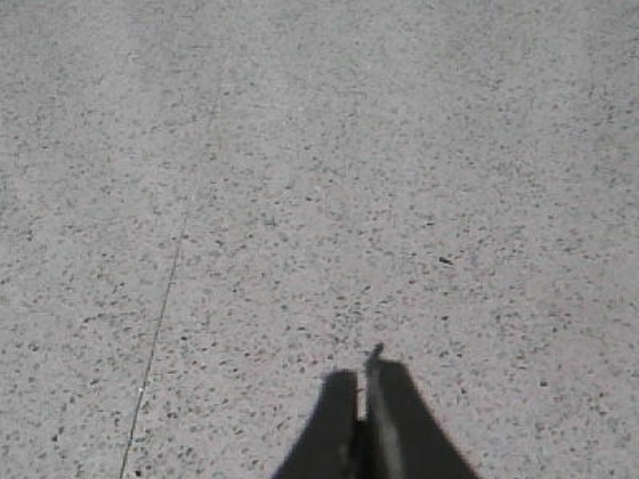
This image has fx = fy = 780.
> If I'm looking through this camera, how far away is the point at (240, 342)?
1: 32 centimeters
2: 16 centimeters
1
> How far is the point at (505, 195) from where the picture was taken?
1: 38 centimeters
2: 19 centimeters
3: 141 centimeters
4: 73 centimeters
1
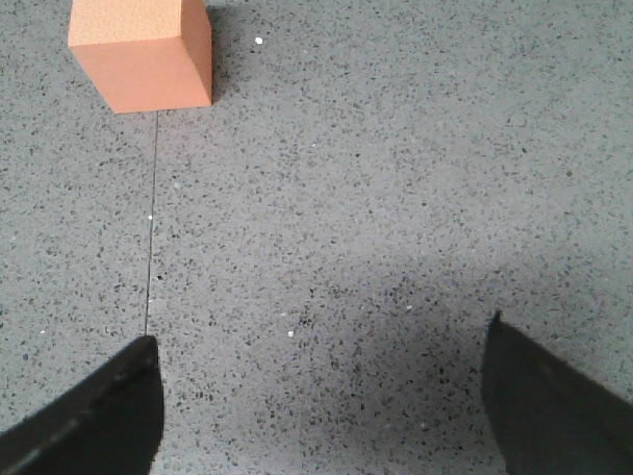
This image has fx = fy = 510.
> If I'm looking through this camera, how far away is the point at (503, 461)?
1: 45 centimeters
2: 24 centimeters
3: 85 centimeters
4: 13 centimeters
2
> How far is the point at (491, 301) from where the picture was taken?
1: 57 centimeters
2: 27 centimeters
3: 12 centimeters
2
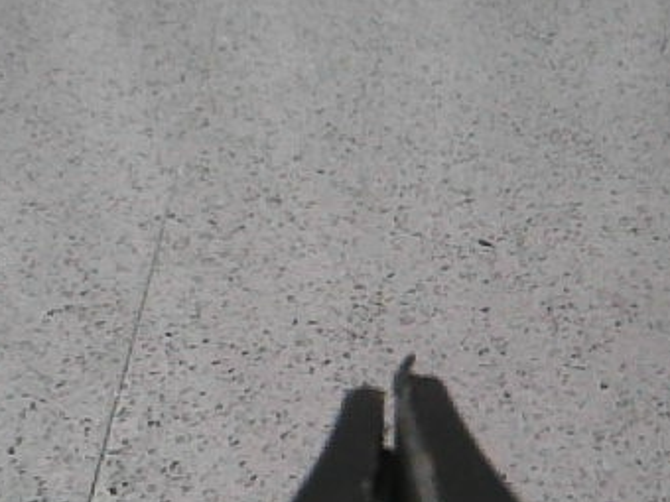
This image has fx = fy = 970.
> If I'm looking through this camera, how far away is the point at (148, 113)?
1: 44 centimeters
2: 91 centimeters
1
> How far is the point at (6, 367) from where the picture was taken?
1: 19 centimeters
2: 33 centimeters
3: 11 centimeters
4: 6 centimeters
2
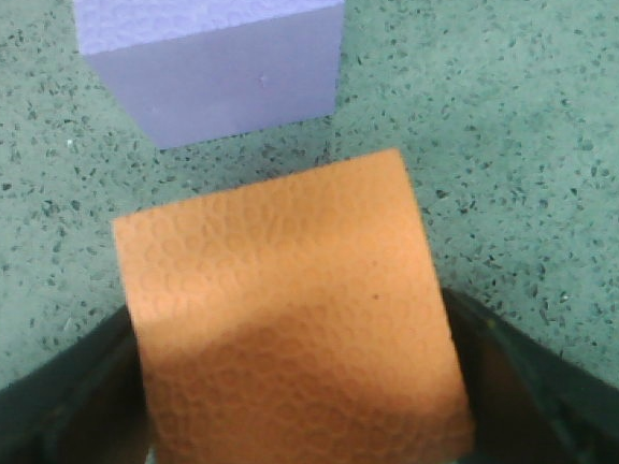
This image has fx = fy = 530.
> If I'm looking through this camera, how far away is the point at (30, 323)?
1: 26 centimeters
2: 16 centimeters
2
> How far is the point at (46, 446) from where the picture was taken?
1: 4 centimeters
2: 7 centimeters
2
